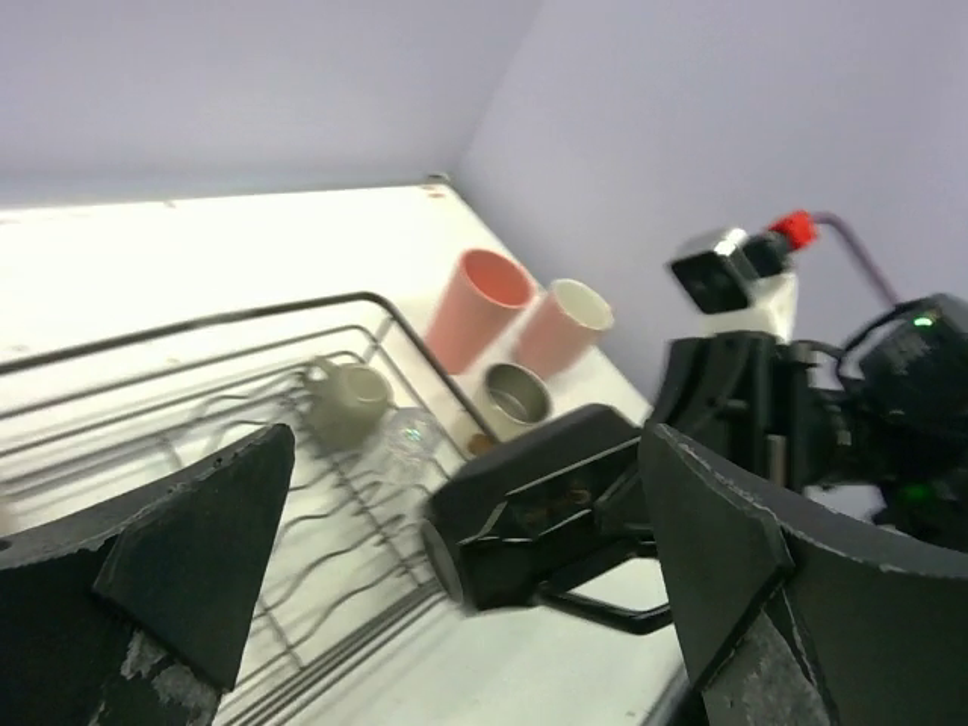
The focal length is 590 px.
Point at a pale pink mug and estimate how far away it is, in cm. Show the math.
Pixel: (572, 316)
Endpoints: (534, 313), (588, 347)
Span in the image = √((588 − 534)² + (347 − 313)²) = 64 px
Actual span ≈ 7.5 cm
Depth = focal length × actual span ÷ span in the image = 590 × 7.5 ÷ 64 = 69.1 cm
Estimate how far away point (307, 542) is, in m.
0.473
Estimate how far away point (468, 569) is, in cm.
25.8
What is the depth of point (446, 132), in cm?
87.7
